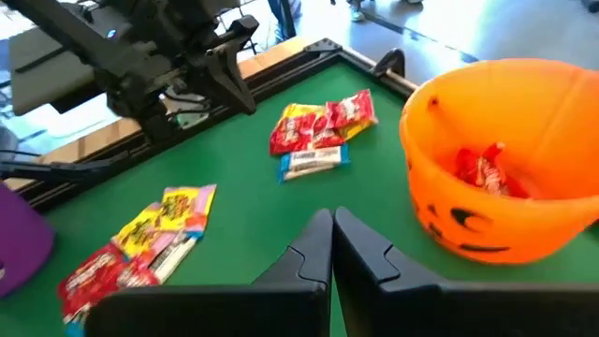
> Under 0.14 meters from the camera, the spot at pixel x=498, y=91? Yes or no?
no
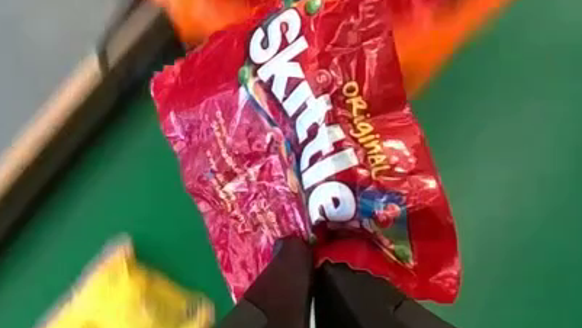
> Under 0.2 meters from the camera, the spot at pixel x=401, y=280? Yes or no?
yes
